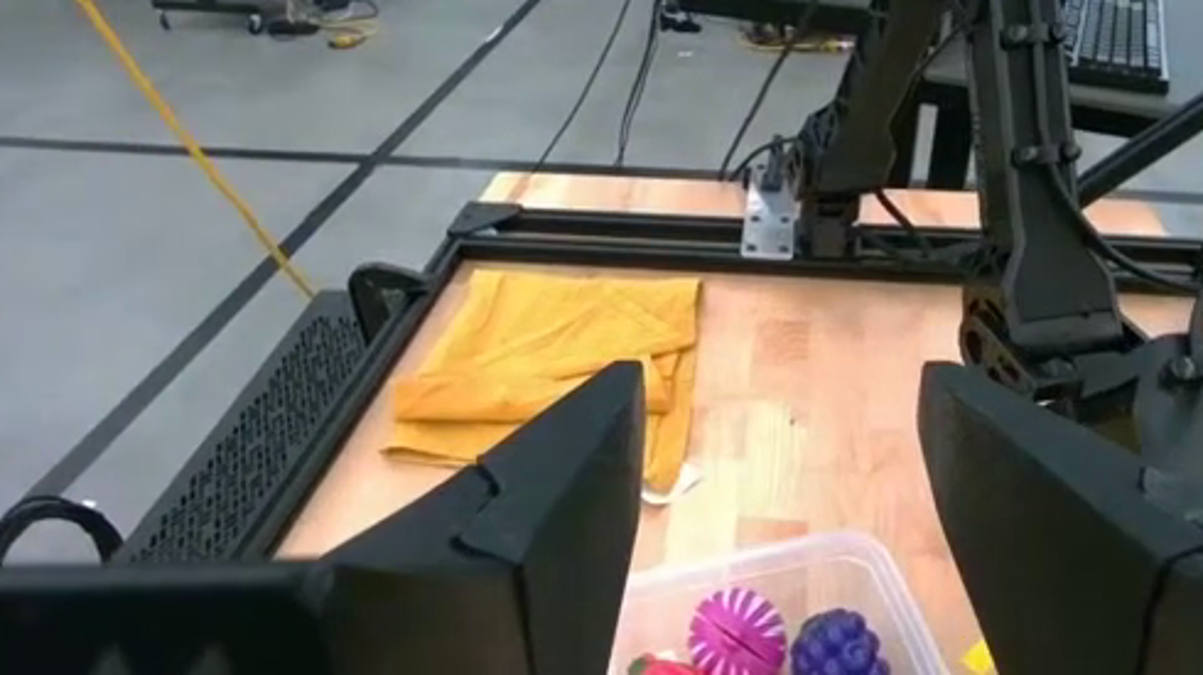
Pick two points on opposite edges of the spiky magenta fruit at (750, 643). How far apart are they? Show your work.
True size ≈ 5.3 cm
Edge pixels: (688, 643), (786, 643)
Apparent size = 786 − 688 = 98 px
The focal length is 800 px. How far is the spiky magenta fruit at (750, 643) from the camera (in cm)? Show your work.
Distance from the camera = focal length × true size ÷ apparent size = 800 × 5.3 ÷ 98 = 43.3 cm
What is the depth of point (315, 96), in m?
3.36
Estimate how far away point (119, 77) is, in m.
3.53
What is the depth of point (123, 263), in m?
2.35
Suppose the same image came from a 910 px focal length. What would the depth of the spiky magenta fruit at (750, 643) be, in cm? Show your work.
Distance from the camera = focal length × true size ÷ apparent size = 910 × 5.3 ÷ 98 = 49.2 cm
